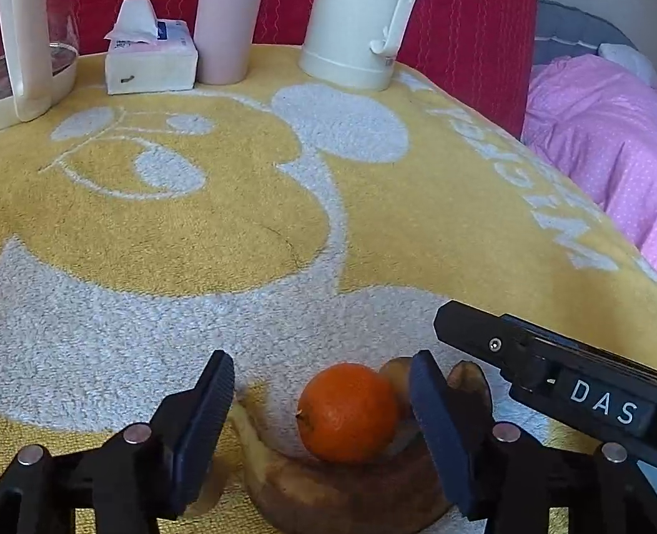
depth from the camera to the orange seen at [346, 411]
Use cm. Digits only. 12.4
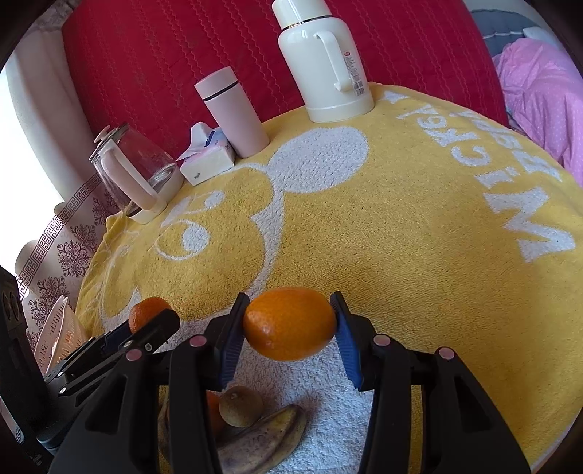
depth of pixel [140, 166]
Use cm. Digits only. 33.8
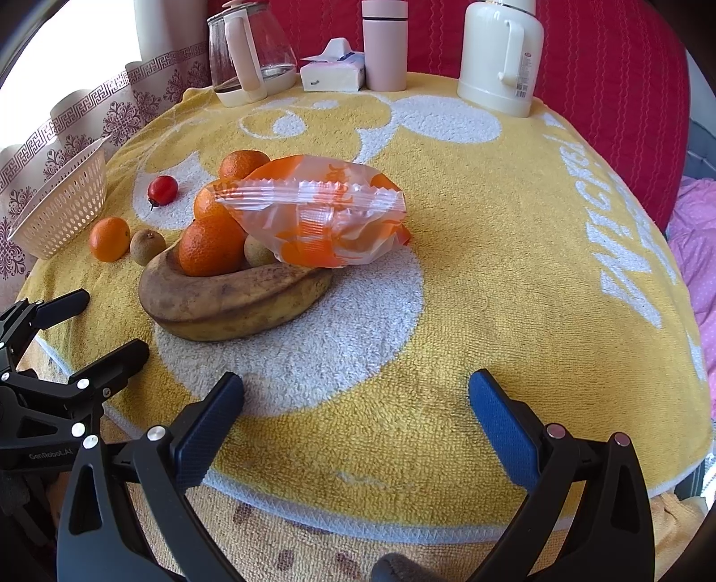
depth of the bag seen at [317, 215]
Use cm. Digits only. 9.1
